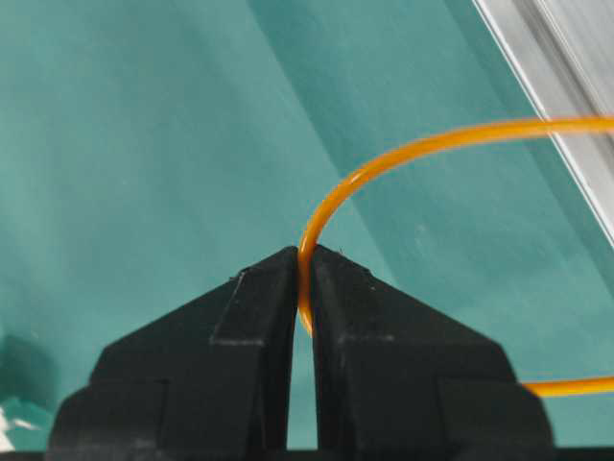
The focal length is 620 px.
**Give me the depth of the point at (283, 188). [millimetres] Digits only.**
296

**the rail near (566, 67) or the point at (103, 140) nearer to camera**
rail near (566, 67)

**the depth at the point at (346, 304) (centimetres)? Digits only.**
10.1

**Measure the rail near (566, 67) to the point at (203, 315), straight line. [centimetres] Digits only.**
18.2

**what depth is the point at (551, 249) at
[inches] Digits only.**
10.3

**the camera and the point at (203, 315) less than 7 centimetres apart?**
No

